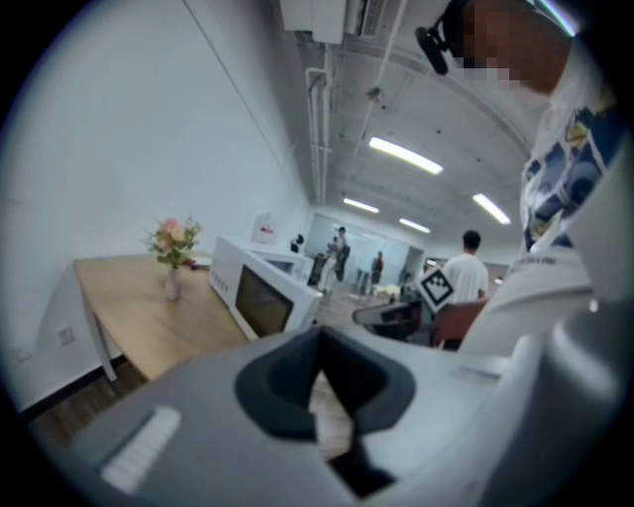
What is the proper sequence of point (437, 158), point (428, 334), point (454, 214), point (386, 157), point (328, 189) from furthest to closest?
point (328, 189)
point (454, 214)
point (386, 157)
point (437, 158)
point (428, 334)

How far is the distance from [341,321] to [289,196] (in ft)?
8.51

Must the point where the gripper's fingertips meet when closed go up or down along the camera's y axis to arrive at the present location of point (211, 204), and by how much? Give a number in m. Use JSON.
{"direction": "up", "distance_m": 0.469}

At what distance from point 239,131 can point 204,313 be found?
5.049 feet

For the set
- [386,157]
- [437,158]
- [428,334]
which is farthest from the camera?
[386,157]

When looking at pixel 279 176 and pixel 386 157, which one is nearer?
pixel 279 176

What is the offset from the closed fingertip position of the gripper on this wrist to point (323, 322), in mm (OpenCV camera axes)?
(80, 975, 1940)

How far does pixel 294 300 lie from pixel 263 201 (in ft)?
6.74

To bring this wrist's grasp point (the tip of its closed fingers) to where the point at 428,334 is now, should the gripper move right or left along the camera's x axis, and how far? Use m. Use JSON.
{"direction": "right", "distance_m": 0.205}

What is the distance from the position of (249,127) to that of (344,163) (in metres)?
3.42

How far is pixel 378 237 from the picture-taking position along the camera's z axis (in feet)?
17.22

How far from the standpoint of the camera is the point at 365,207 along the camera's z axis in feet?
16.99

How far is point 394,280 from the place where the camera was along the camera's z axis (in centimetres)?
511.1

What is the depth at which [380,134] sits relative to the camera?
2.25 m

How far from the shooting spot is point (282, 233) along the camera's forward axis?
325.5cm

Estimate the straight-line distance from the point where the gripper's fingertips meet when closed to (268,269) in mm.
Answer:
292

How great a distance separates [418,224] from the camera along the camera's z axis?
5057 mm

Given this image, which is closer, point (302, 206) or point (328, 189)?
point (302, 206)

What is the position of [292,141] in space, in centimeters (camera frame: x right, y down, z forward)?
(-42.9, -193.0, 223.4)

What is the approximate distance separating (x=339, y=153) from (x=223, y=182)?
347.7 cm

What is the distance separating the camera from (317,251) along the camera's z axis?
5.31 m

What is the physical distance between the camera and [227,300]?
1.684ft

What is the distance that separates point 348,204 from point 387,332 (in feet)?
18.39

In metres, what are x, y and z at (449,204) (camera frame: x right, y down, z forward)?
(3.904, -1.404, 3.467)

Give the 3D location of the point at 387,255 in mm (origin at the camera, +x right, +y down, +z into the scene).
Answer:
(2582, 155, 5178)

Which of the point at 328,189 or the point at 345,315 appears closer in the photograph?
the point at 345,315

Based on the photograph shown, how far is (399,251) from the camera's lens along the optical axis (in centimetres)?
516.6
